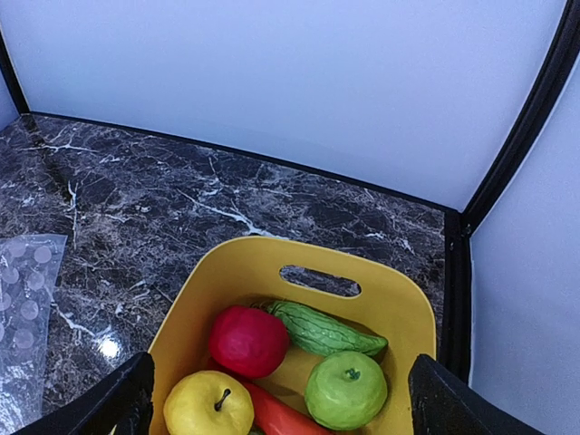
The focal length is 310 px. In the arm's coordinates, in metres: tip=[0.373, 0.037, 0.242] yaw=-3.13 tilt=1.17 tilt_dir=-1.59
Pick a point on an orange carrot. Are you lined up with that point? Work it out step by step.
Orange carrot: pixel (276, 415)
Going straight down, the gripper lands at: (270, 419)
Offset right in the image ≈ 0.006 m
Offset up in the image ≈ 0.004 m
Image right, in the arm's axes = (cos(yaw), sin(yaw)) = (cos(-3.13), sin(-3.13)) = (-1.000, -0.012)
Image up, in the arm's axes = (-sin(yaw), cos(yaw)) = (0.012, -1.000)
Move = offset right × image right + offset up × image up = 0.006 × (-1.000, -0.012) + 0.004 × (0.012, -1.000) = (-0.006, -0.004) m
New position = tip + move = (0.373, 0.037) + (-0.006, -0.004) = (0.367, 0.033) m
Length of the move = √((-0.006)² + (-0.004)²) = 0.007 m
Lined up (within 0.02 m)? 0.007 < 0.02, so yes
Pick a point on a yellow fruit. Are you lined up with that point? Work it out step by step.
Yellow fruit: pixel (208, 406)
Going straight down, the gripper lands at: (270, 419)
Offset right in the image ≈ -0.049 m
Offset up in the image ≈ 0.005 m
Image right, in the arm's axes = (cos(yaw), sin(yaw)) = (cos(-3.13), sin(-3.13)) = (-1.000, -0.012)
Image up, in the arm's axes = (-sin(yaw), cos(yaw)) = (0.012, -1.000)
Move = offset right × image right + offset up × image up = -0.049 × (-1.000, -0.012) + 0.005 × (0.012, -1.000) = (0.049, -0.004) m
New position = tip + move = (0.373, 0.037) + (0.049, -0.004) = (0.422, 0.033) m
Length of the move = √(0.049² + (-0.004)²) = 0.049 m
Lined up (within 0.02 m)? 0.049 ≥ 0.02, so no
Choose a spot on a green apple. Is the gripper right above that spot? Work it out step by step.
Green apple: pixel (345, 390)
Going straight down, the gripper lands at: (270, 419)
Offset right in the image ≈ 0.062 m
Offset up in the image ≈ 0.021 m
Image right, in the arm's axes = (cos(yaw), sin(yaw)) = (cos(-3.13), sin(-3.13)) = (-1.000, -0.012)
Image up, in the arm's axes = (-sin(yaw), cos(yaw)) = (0.012, -1.000)
Move = offset right × image right + offset up × image up = 0.062 × (-1.000, -0.012) + 0.021 × (0.012, -1.000) = (-0.062, -0.022) m
New position = tip + move = (0.373, 0.037) + (-0.062, -0.022) = (0.311, 0.015) m
Length of the move = √((-0.062)² + (-0.022)²) = 0.066 m
Lined up (within 0.02 m)? 0.066 ≥ 0.02, so no
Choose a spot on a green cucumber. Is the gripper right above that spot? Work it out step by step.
Green cucumber: pixel (321, 329)
Going straight down, the gripper lands at: (270, 419)
Offset right in the image ≈ 0.050 m
Offset up in the image ≈ 0.089 m
Image right, in the arm's axes = (cos(yaw), sin(yaw)) = (cos(-3.13), sin(-3.13)) = (-1.000, -0.012)
Image up, in the arm's axes = (-sin(yaw), cos(yaw)) = (0.012, -1.000)
Move = offset right × image right + offset up × image up = 0.050 × (-1.000, -0.012) + 0.089 × (0.012, -1.000) = (-0.049, -0.090) m
New position = tip + move = (0.373, 0.037) + (-0.049, -0.090) = (0.324, -0.053) m
Length of the move = √((-0.049)² + (-0.090)²) = 0.102 m
Lined up (within 0.02 m)? 0.102 ≥ 0.02, so no
